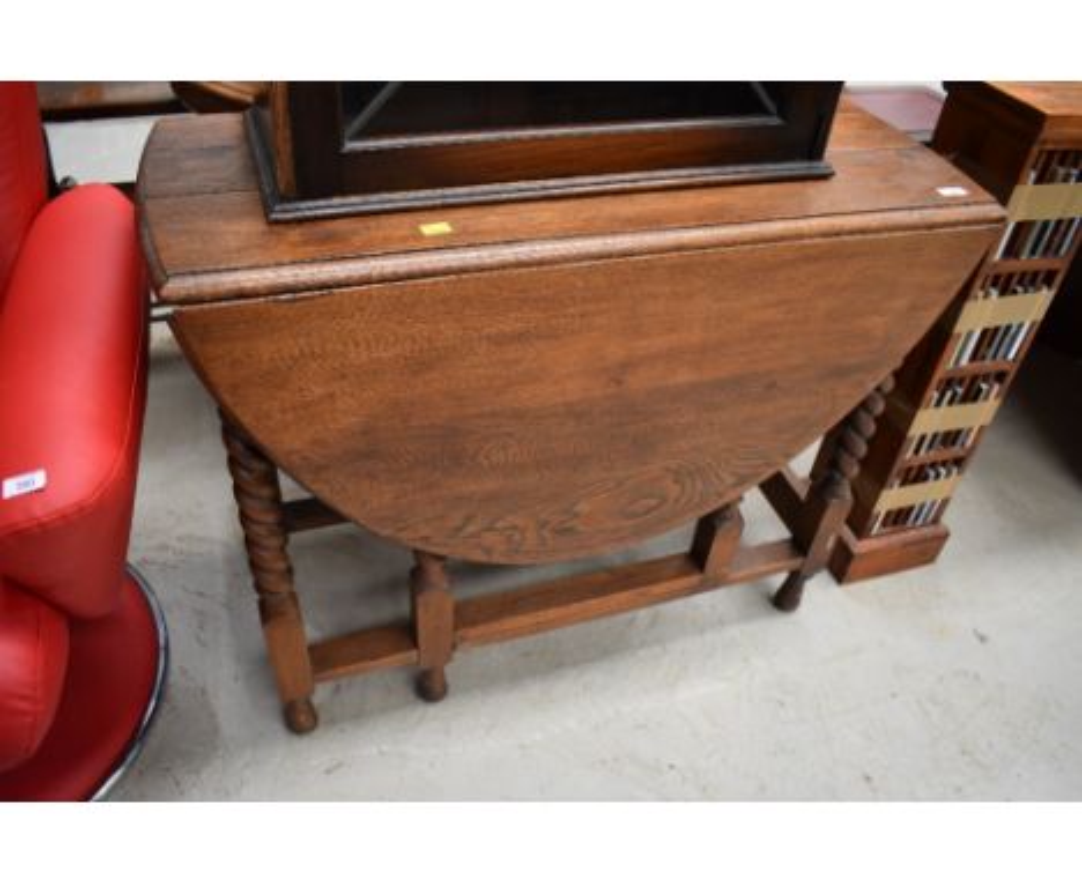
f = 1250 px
width of the turned table leg @ (x=271, y=576) in scene (feet)	0.2
the dark wood cabinet @ (x=525, y=142) distance to camera (feet)	4.8
the turned table leg @ (x=271, y=576) range from camera (feet)	5.5
object length the wooden stretcher rail @ (x=549, y=609) (feet)	2.5
